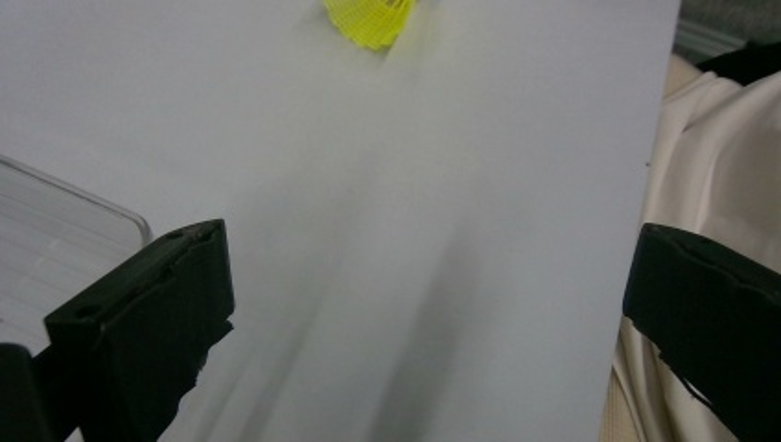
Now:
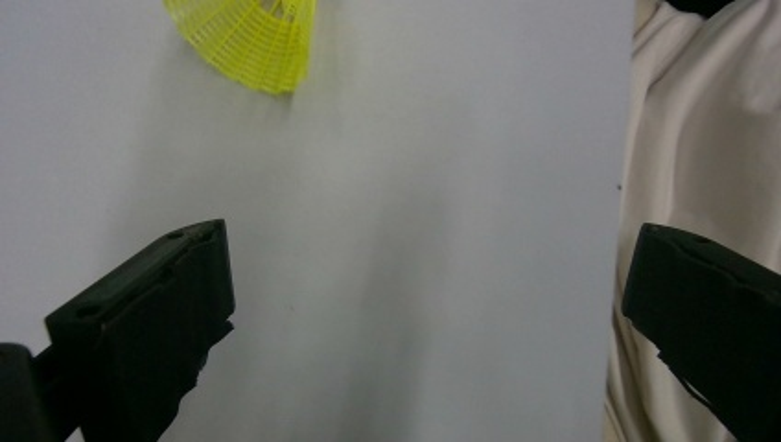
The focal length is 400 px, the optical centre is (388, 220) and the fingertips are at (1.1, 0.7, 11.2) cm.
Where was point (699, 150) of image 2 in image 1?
[733, 167]
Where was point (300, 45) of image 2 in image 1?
[402, 22]
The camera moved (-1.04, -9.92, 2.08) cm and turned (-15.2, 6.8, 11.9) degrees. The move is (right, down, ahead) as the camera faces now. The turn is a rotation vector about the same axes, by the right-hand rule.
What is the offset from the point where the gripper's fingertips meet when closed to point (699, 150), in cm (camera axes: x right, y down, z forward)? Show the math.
In image 1: (733, 167)
Lens distortion: small
With the camera's turn undone = (733, 167) rotated by (15.2, -6.8, -11.9) degrees = (656, -5)
Disparity in y = -5 − 150 = -155 px
Pixels from centre = -5 − 220 = -225 px
Depth = (focal length × move down − pixels from centre × move ahead) ÷ disparity = (400 × (-9.92) − (-225) × 2.08) ÷ (-155) = (-3968 − (-468)) ÷ (-155) = -3500 ÷ (-155) = 22.6 cm
Right of the camera ≈ 17.8 cm
Down from the camera ≈ -4.0 cm
Offset = (right, down, depth) − fingertips = (17.8, -4.0, 22.6) − (1.1, 0.7, 11.2) = (16.7, -4.7, 11.4) cm
Between the fingers? no
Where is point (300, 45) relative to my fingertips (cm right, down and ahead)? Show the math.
In image 1: (402, 22)
Lens distortion: small
With the camera's turn undone = (402, 22) rotated by (15.2, -6.8, -11.9) degrees = (290, -129)
Disparity in y = -129 − 45 = -174 px
Pixels from centre = -129 − 220 = -349 px
Depth = (focal length × move down − pixels from centre × move ahead) ÷ disparity = (400 × (-9.92) − (-349) × 2.08) ÷ (-174) = (-3968 − (-725.92)) ÷ (-174) = -3242.08 ÷ (-174) = 18.6 cm
Right of the camera = (x − centre x) × depth ÷ focal length = (300 − 388) × 18.6 ÷ 400 = -4.1 cm
Down from the camera = (y − centre y) × depth ÷ focal length = (45 − 220) × 18.6 ÷ 400 = -8.1 cm
Offset = (right, down, depth) − fingertips = (-4.1, -8.1, 18.6) − (1.1, 0.7, 11.2) = (-5.2, -8.8, 7.4) cm
Between the fingers? no
